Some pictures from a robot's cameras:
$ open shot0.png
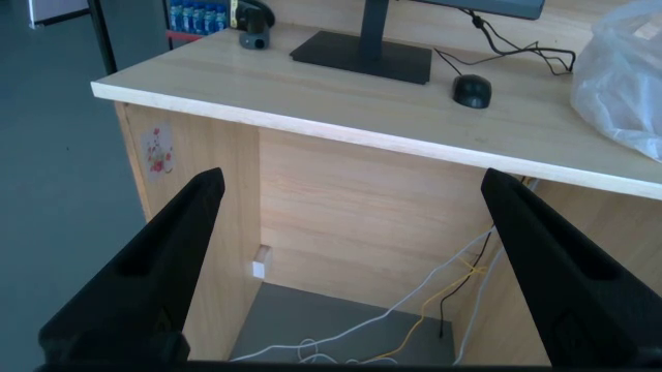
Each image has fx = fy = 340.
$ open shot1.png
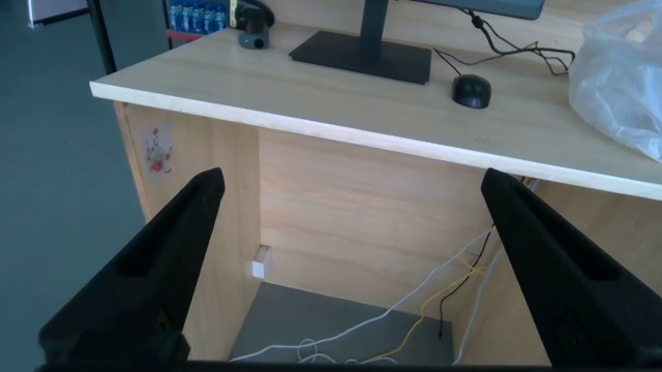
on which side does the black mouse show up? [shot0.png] right
